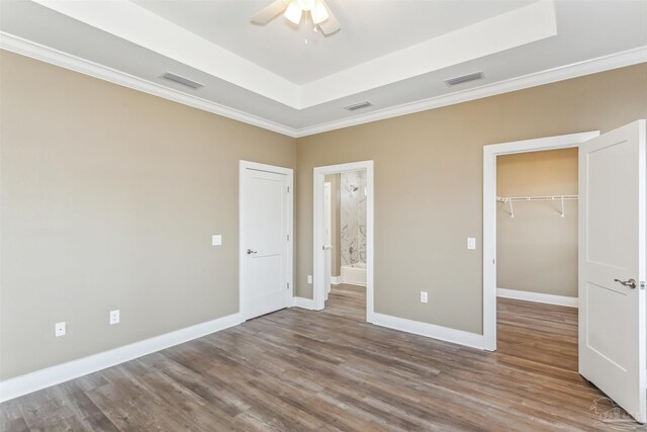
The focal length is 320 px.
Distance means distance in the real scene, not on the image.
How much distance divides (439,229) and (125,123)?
3.59 meters

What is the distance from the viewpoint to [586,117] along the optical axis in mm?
2943

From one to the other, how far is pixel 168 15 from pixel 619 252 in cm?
403

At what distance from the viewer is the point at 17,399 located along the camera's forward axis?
248 centimetres

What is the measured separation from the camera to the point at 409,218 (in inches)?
157

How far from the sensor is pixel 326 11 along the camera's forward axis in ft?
7.23

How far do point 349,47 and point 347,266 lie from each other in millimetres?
4801

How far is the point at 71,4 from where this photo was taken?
7.27 feet

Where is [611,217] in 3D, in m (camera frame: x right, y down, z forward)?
(2.21, 0.01, 2.43)

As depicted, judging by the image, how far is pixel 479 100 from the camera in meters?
3.51

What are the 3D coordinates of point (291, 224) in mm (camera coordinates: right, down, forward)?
(-514, 130, 5082)

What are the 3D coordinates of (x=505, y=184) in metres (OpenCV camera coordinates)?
(3.22, -0.55, 5.56)

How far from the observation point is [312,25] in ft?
9.37

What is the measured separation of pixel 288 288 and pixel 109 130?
10.5 feet

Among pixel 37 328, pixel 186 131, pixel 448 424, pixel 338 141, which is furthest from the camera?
pixel 338 141

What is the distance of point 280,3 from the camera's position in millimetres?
2176

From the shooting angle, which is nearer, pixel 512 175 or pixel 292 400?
pixel 292 400

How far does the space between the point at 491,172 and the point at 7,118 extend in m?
4.43

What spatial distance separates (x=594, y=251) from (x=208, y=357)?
3.68 m

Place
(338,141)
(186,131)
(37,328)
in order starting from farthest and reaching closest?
(338,141) > (186,131) > (37,328)

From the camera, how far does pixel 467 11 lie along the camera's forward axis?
8.52 ft

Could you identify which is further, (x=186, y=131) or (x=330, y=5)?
(x=186, y=131)

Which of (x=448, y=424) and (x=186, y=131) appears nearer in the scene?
(x=448, y=424)
